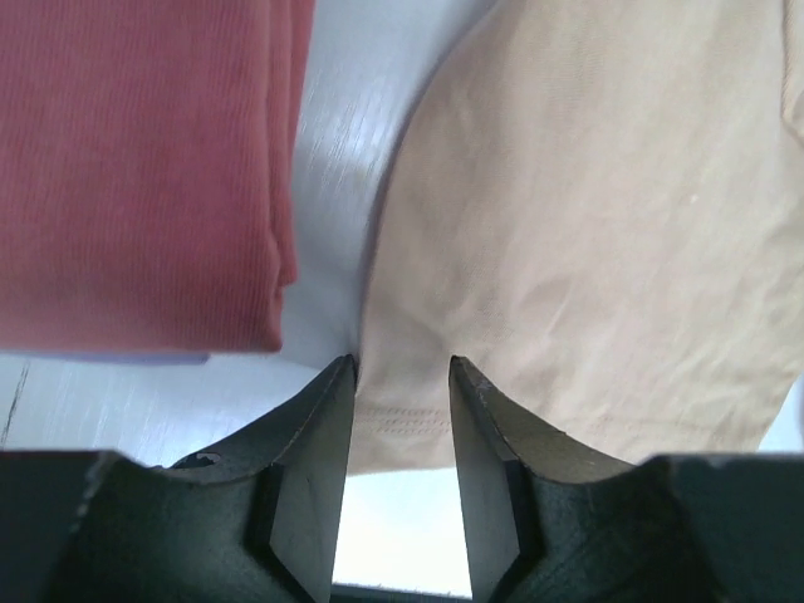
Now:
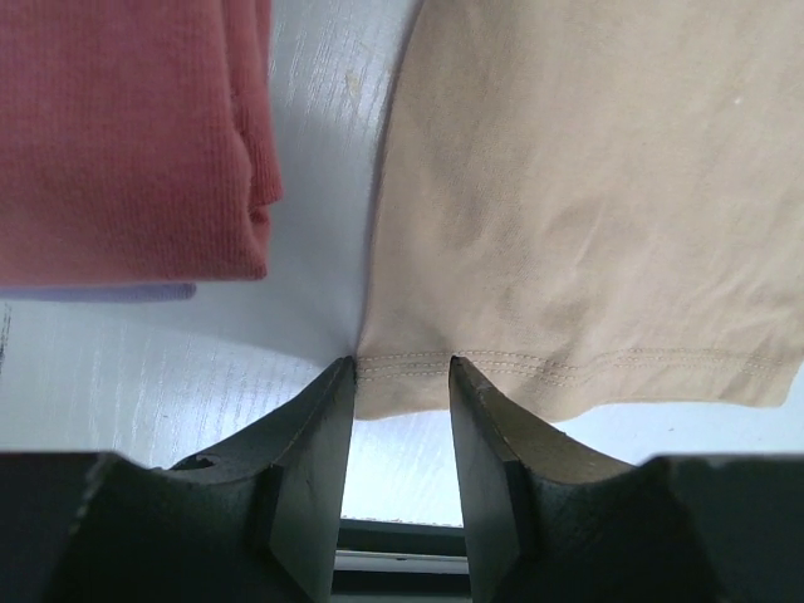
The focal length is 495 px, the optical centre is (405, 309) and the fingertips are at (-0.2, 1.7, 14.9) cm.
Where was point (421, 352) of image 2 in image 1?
[400, 409]
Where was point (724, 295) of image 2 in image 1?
[688, 371]
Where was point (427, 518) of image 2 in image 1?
[409, 584]
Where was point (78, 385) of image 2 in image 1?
[81, 438]
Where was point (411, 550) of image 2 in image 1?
out of view
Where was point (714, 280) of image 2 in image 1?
[678, 356]
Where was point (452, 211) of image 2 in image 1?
[438, 280]
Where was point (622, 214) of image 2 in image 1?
[591, 291]
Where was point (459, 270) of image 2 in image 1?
[441, 334]
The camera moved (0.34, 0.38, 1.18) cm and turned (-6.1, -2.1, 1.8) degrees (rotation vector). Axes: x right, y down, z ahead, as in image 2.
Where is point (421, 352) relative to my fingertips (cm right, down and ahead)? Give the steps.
In image 1: (400, 409)
Lens distortion: small
Without the rotation = (400, 409) rotated by (6.1, 2.1, -1.8) degrees = (420, 355)
Parallax in y = 355 - 352 = 3 px, too small to triangulate
Estimated depth ≈ 14.8 cm
Right of the camera = (x - centre x) · depth / focal length = (421 - 405) · 14.8 / 495 = 0.5 cm
Down from the camera = (y - centre y) · depth / focal length = (352 - 309) · 14.8 / 495 = 1.3 cm
Offset = (right, down, depth) - fingertips = (0.5, 1.3, 14.8) - (-0.2, 1.7, 14.9) = (0.7, -0.4, -0.1) cm
Between the fingers? yes
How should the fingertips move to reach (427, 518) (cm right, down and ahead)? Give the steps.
In image 1: (409, 584)
Lens distortion: small
Without the rotation = (409, 584) rotated by (6.1, 2.1, -1.8) degrees = (434, 518)
Parallax in x = 434 - 427 = 7 px, too small to triangulate
Estimated depth ≈ 18.8 cm
Right of the camera = (x - centre x) · depth / focal length = (427 - 405) · 18.8 / 495 = 0.8 cm
Down from the camera = (y - centre y) · depth / focal length = (518 - 309) · 18.8 / 495 = 7.9 cm
Offset = (right, down, depth) - fingertips = (0.8, 7.9, 18.8) - (-0.2, 1.7, 14.9) = (1.0, 6.2, 3.9) cm
Between the fingers? no
